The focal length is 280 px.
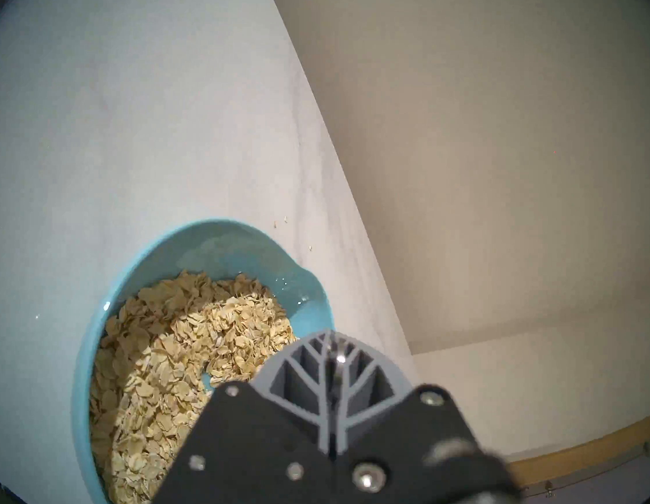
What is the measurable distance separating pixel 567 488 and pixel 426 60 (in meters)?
2.318

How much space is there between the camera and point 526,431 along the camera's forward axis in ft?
3.043

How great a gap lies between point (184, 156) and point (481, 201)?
1.000 meters

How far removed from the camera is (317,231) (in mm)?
470

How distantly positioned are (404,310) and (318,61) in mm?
1054

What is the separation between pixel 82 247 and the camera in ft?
0.410

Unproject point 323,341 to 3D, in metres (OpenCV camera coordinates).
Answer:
(-0.001, 0.035, 0.110)

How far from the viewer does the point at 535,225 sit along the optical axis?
3.156ft

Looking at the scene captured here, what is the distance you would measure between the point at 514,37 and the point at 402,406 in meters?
1.036

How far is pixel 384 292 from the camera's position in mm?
916

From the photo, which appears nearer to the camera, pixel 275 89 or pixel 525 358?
pixel 275 89

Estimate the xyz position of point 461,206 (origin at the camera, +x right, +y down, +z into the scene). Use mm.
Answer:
(493, -165, 975)

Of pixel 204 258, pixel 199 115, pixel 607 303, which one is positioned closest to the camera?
pixel 204 258

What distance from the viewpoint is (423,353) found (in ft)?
4.736

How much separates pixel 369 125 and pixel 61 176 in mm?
888

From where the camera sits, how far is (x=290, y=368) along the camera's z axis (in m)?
0.091

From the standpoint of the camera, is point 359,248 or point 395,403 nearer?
point 395,403

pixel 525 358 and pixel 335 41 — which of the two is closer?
pixel 335 41

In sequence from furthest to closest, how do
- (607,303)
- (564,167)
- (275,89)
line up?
(607,303), (564,167), (275,89)

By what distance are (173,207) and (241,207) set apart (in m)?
0.087

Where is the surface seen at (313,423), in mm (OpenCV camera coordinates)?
(-3, 43, 67)

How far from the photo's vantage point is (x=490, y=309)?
3.989 ft

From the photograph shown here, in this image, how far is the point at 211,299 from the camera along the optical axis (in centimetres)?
18.5
